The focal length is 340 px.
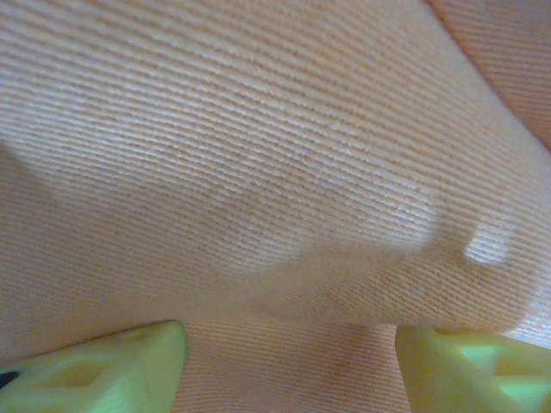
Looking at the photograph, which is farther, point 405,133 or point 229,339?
point 229,339

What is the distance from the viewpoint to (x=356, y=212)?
6.6cm

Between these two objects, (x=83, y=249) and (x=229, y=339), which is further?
(x=229, y=339)

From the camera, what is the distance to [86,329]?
0.074 metres

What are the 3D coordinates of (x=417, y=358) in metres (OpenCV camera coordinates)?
(0.032, 0.035, 0.078)

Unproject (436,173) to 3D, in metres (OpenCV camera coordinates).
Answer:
(0.030, -0.006, 0.064)

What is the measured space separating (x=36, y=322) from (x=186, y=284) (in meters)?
0.032

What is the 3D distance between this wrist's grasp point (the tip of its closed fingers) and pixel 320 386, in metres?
0.020

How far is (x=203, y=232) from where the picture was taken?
0.214 ft

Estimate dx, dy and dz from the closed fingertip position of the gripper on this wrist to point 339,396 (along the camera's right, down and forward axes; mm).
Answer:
(16, 20, 5)

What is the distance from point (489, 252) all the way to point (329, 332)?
4.7 centimetres

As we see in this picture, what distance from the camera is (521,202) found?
0.226 feet

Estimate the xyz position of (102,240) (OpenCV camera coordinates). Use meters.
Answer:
(-0.033, 0.006, 0.063)

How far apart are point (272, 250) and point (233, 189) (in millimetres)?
17

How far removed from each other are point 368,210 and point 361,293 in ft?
0.077

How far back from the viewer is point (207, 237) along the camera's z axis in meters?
0.066

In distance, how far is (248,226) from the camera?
66 mm

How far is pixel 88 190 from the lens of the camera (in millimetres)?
58

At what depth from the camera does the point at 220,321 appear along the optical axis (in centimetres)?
8.6

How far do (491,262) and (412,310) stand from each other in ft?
0.063

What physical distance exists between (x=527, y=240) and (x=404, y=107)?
0.040m

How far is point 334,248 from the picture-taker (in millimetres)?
71

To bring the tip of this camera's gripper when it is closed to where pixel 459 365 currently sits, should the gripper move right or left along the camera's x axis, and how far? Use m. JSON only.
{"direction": "right", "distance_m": 0.032}

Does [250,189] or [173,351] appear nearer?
[250,189]
